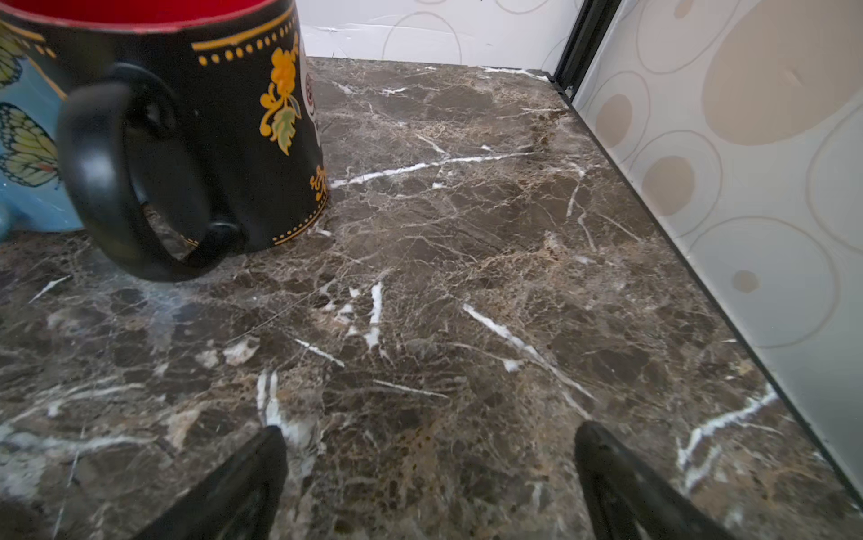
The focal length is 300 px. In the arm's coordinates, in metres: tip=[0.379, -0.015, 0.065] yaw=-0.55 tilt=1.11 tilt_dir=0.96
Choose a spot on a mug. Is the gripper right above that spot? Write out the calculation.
Mug: pixel (187, 111)
Where the gripper would land: (413, 461)
Error right in the picture: about -0.097 m
Error up in the picture: about 0.100 m
Picture right, in the arm's axes = (cos(yaw), sin(yaw)) = (cos(-0.55), sin(-0.55)) = (0.853, -0.523)
Picture up, in the arm's axes = (-sin(yaw), cos(yaw)) = (0.523, 0.853)
Move = error right * picture right + error up * picture up = -0.097 * (0.853, -0.523) + 0.100 * (0.523, 0.853) = (-0.030, 0.136) m
Target = tip + move = (0.379, -0.015) + (-0.030, 0.136) = (0.349, 0.121) m
Distance to move = sqrt((-0.030)^2 + 0.136^2) = 0.139 m
Lined up (within 0.02 m)? 0.139 >= 0.02, so no
